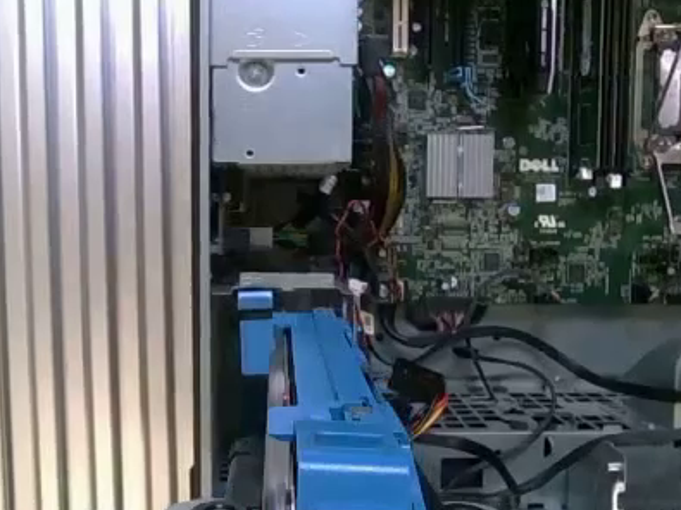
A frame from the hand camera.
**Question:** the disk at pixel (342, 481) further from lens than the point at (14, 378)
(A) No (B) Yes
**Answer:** (A) No

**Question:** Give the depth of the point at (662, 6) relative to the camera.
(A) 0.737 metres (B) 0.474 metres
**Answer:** (B) 0.474 metres

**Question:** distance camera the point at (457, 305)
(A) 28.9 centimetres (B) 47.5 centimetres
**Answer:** (B) 47.5 centimetres

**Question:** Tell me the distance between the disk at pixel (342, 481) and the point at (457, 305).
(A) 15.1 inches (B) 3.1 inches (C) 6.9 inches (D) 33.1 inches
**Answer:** (A) 15.1 inches

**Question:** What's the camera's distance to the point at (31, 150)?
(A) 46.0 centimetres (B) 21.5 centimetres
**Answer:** (A) 46.0 centimetres

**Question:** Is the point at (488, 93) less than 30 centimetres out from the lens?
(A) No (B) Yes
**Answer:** (A) No

